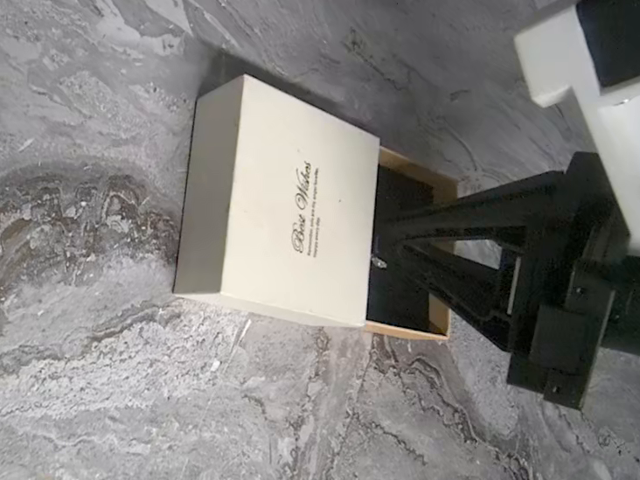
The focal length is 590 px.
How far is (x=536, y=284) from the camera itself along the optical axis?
0.314 meters

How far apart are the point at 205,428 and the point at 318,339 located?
0.286 ft

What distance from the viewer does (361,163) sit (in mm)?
317

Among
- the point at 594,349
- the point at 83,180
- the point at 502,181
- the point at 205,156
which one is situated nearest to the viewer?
the point at 83,180

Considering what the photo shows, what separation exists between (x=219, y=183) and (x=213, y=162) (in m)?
0.012

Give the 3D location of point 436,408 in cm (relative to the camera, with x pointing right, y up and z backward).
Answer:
(6.9, -10.3, -40.9)

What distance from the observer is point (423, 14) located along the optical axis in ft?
1.428

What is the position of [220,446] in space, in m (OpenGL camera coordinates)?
(-0.049, -0.095, -0.281)

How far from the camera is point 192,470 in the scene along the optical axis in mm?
267

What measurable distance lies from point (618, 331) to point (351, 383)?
0.405 feet

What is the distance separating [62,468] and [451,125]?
0.332 meters

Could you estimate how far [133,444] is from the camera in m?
0.245

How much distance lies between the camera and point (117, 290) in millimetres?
248

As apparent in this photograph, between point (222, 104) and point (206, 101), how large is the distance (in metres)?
0.011

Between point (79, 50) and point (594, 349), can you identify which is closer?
point (79, 50)

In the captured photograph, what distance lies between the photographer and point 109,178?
0.823ft

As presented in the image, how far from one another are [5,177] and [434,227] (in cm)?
21.6

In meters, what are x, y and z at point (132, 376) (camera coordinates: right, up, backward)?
(-0.084, -0.057, -0.249)

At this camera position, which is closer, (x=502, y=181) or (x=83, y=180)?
(x=83, y=180)

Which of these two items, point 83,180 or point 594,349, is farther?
point 594,349

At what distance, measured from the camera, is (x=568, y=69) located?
28.0cm

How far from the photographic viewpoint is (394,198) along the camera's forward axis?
0.356m

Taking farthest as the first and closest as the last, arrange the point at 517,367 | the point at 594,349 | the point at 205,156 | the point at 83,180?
the point at 517,367, the point at 594,349, the point at 205,156, the point at 83,180
